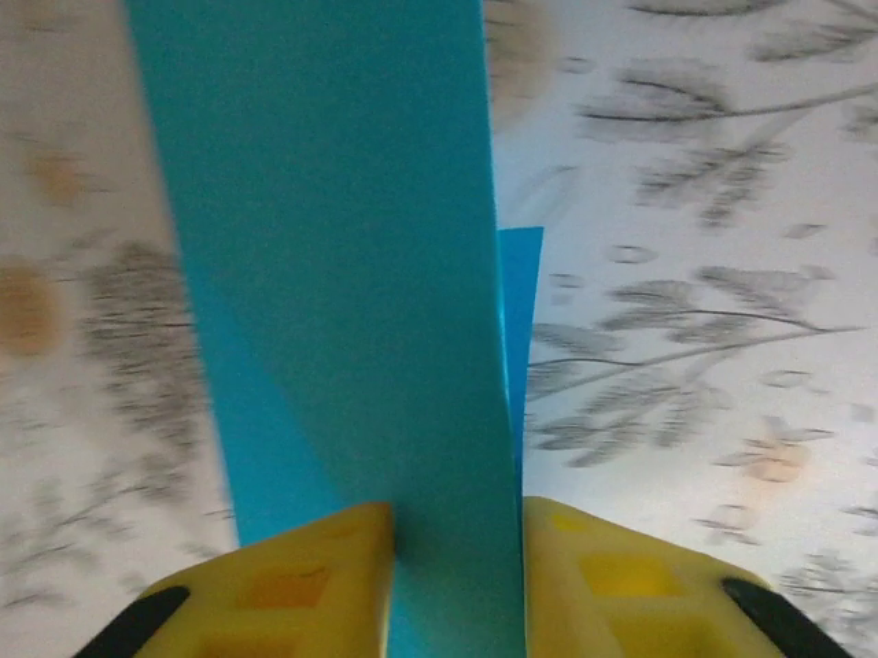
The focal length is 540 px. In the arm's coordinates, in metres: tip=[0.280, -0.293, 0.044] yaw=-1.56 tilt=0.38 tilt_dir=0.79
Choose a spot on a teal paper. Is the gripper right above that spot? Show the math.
Teal paper: at (321, 124)
Going straight down, the gripper lands at: (473, 485)
Error right in the picture ≈ -0.034 m
Error up in the picture ≈ 0.074 m
Picture right, in the arm's axes = (cos(yaw), sin(yaw)) = (cos(-1.56), sin(-1.56)) = (0.011, -1.000)
Picture up, in the arm's axes = (-sin(yaw), cos(yaw)) = (1.000, 0.011)
Move = error right × picture right + error up × picture up = -0.034 × (0.011, -1.000) + 0.074 × (1.000, 0.011) = (0.074, 0.035) m
Goal = tip + move = (0.280, -0.293) + (0.074, 0.035) = (0.354, -0.258) m
Distance to move = √(0.074² + 0.035²) = 0.082 m
Lined up (within 0.02 m)? 0.082 ≥ 0.02, so no
